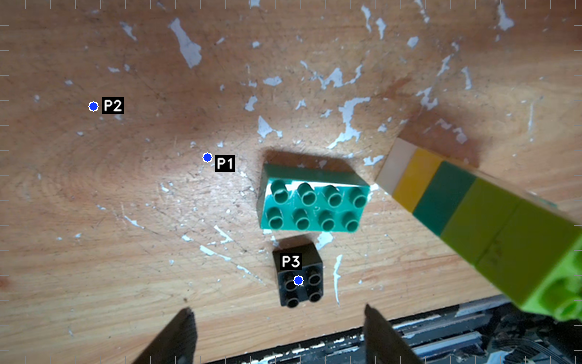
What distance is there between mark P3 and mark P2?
151 millimeters
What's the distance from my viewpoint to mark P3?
169 millimeters
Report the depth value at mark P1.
138 millimeters
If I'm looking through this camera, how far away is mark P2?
113 millimeters
